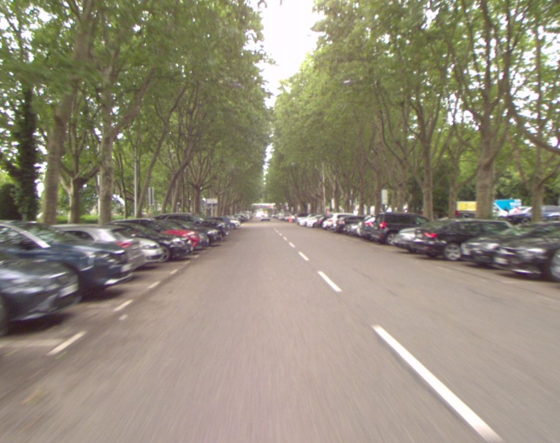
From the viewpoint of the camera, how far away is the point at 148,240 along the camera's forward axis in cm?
1622

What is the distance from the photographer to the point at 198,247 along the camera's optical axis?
1913 cm

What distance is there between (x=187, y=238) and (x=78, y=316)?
1055cm

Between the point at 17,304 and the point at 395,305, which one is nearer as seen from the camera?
the point at 17,304

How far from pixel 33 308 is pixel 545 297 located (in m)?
9.30

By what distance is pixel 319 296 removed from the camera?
31.9 ft

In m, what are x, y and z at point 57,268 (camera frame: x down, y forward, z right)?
(0.86, 8.68, -4.09)

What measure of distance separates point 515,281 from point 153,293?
8.76 meters

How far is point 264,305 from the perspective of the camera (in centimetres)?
892

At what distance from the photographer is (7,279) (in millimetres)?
6580

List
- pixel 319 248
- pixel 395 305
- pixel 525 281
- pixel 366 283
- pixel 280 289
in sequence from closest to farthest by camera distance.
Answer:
pixel 395 305 < pixel 280 289 < pixel 366 283 < pixel 525 281 < pixel 319 248

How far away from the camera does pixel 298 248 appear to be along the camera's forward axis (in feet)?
72.2

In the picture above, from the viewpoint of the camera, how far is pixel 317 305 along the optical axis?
349 inches

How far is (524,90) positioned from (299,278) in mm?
36809

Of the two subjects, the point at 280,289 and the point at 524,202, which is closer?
the point at 280,289

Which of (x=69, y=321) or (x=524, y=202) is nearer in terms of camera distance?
(x=69, y=321)

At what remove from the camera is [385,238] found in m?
24.0

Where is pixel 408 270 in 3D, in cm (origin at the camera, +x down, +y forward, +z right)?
(142, 1422, 368)

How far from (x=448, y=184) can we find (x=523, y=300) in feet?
148

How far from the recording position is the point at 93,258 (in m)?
8.86

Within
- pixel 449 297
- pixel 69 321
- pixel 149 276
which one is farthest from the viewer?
pixel 149 276

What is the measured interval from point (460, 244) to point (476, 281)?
14.2 ft

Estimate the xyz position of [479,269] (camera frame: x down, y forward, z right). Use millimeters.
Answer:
(1458, 15042, 6040)
